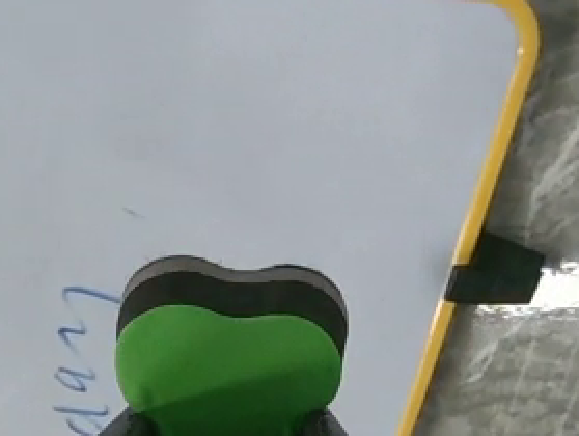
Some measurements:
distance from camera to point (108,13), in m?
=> 0.217 m
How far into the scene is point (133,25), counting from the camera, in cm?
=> 21.9 cm
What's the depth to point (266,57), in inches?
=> 9.1 in
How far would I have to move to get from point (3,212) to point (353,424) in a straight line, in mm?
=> 150 mm
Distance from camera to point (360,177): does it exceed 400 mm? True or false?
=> false
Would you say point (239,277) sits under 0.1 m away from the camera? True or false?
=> false
